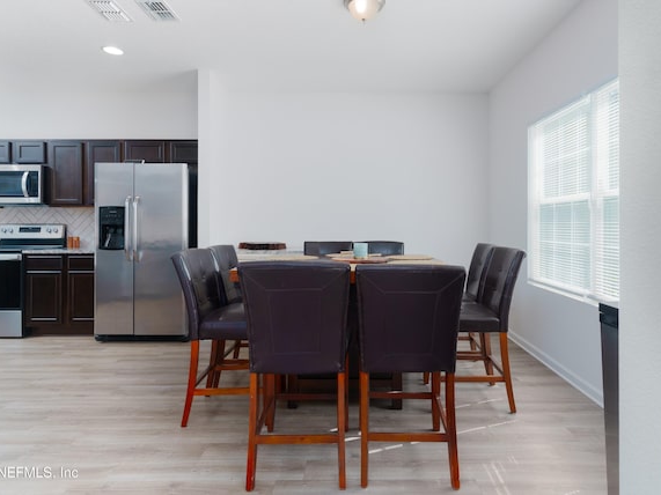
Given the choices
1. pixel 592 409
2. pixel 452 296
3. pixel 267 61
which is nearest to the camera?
pixel 452 296

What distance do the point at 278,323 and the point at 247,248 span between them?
2542mm

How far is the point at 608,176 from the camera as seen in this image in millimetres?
2726

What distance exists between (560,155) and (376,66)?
1852 millimetres

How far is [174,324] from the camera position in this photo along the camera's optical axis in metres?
4.05

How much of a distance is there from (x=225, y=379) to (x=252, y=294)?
1.67 m

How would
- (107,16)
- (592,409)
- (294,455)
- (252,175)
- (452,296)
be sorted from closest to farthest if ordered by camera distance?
(452,296), (294,455), (592,409), (107,16), (252,175)

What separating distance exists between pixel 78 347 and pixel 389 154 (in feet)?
12.6

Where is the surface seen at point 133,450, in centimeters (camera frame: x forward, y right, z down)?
(205, -101, 104)

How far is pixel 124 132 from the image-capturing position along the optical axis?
464cm

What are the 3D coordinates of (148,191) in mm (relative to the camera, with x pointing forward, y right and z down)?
(4015, -1818, -561)

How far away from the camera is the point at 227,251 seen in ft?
10.3

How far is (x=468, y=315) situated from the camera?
8.07 feet

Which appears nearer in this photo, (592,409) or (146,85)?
(592,409)

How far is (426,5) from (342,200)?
224 centimetres

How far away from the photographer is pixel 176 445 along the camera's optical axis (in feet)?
6.88

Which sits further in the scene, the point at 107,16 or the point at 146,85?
the point at 146,85

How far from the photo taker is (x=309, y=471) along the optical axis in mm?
1882

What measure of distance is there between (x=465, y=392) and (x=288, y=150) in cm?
315

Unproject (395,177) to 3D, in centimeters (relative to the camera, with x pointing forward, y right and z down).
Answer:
(472, 75, -81)

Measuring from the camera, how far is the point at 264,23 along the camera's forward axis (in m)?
3.14

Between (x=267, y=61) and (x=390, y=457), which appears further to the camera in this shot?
(x=267, y=61)

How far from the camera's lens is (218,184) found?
4.52 m
